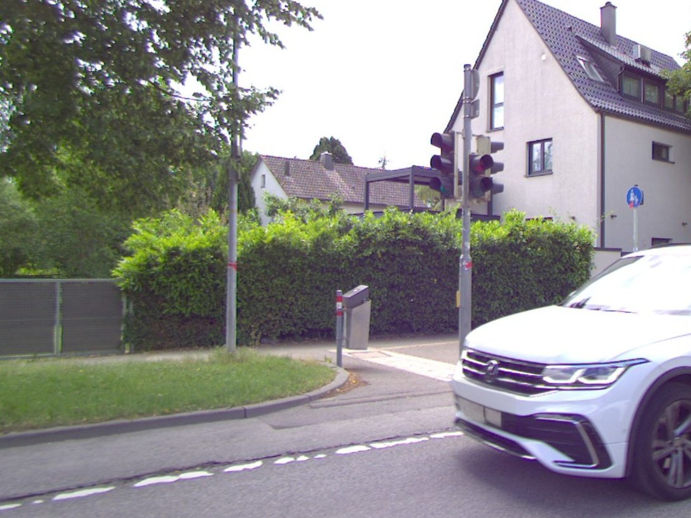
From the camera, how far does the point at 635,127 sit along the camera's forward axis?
21.0 m

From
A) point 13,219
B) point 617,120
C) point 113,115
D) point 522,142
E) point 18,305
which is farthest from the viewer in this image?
point 13,219

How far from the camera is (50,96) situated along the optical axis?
281 inches

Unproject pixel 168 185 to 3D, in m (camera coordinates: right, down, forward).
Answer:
(-2.42, -0.99, 9.11)

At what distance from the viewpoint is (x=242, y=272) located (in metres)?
13.8

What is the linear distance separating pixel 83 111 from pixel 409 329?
7972 millimetres

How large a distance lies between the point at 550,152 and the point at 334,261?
35.9ft

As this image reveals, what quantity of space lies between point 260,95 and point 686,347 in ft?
21.3

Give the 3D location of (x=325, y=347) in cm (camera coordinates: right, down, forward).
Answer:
(-32, 146, 1098)

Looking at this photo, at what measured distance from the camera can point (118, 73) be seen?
280 inches

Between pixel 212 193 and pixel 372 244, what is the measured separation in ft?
66.1

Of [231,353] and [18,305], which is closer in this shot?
[231,353]

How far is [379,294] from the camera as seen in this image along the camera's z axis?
14046mm

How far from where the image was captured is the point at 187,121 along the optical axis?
8.70 m

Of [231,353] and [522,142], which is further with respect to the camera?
[522,142]

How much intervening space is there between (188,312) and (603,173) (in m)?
13.8

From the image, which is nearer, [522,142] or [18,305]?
[18,305]

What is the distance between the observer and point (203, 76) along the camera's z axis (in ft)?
25.5

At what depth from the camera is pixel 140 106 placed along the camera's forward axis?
8.78 meters

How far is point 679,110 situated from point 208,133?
2257 centimetres

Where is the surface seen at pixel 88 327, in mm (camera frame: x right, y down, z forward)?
(-5246, 1360, 13896)

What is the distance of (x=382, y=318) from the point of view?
46.6 feet

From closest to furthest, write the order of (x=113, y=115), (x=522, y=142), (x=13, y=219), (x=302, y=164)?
1. (x=113, y=115)
2. (x=522, y=142)
3. (x=13, y=219)
4. (x=302, y=164)
